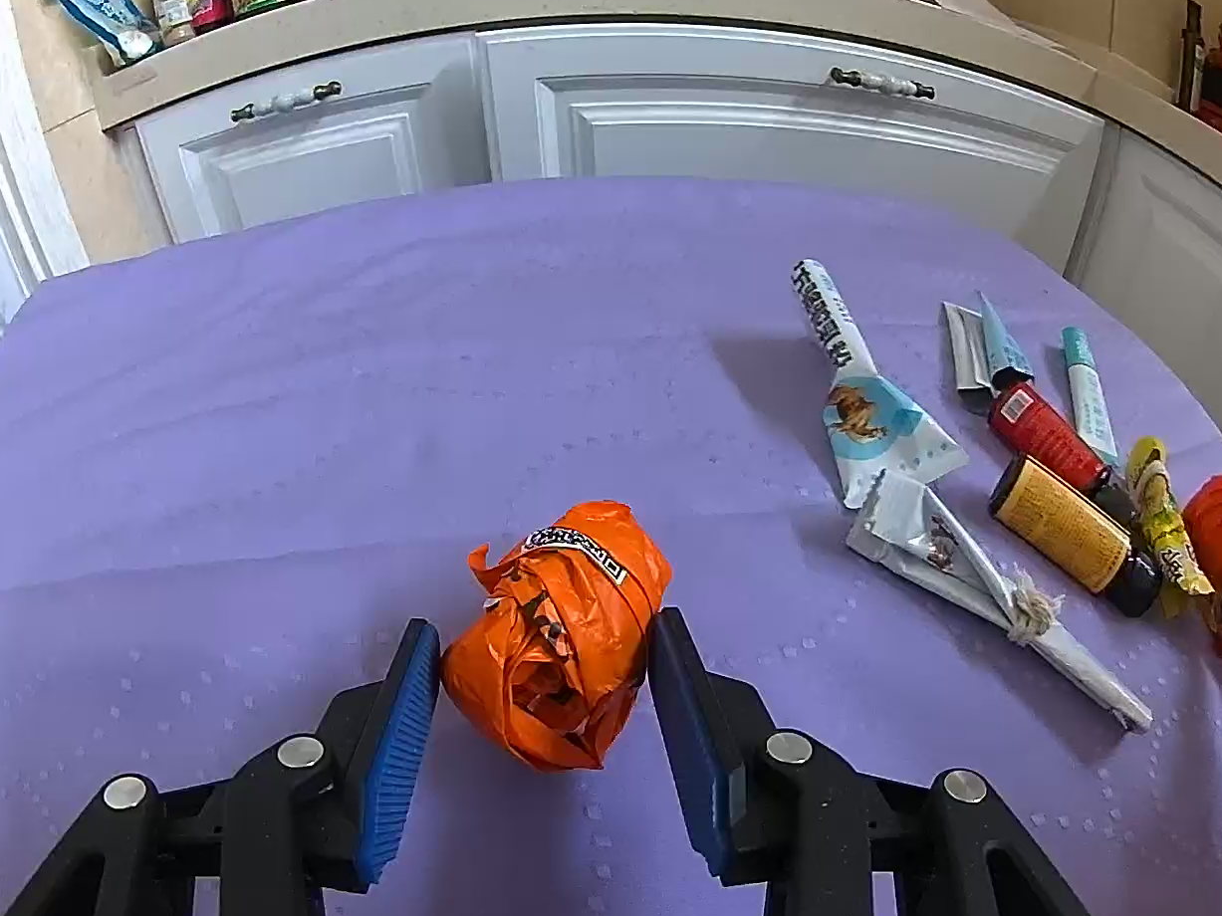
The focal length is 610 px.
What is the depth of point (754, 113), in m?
0.486
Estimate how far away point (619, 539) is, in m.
0.120
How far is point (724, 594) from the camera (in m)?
0.156
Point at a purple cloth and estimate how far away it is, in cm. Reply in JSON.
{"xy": [182, 512], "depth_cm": 19.2}
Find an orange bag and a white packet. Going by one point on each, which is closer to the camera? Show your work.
Orange bag: at (547, 674), depth ≈ 10.5 cm
White packet: at (907, 530), depth ≈ 14.4 cm
Compare the depths: 10.5 < 14.4
Answer: orange bag
